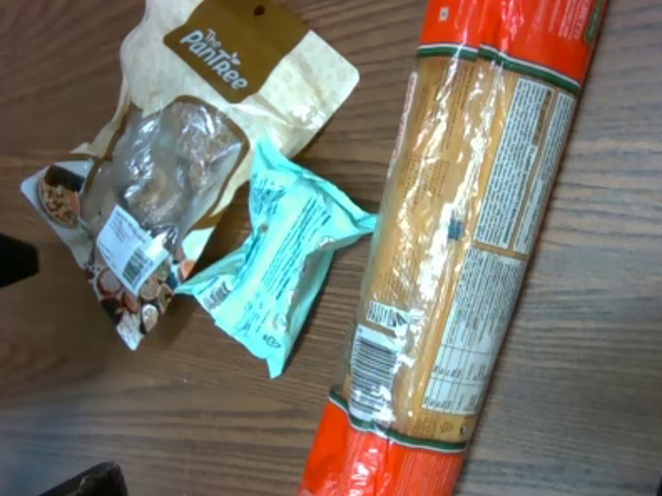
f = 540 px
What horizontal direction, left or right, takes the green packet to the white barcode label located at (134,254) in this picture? left
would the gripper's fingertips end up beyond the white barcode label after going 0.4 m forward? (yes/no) yes
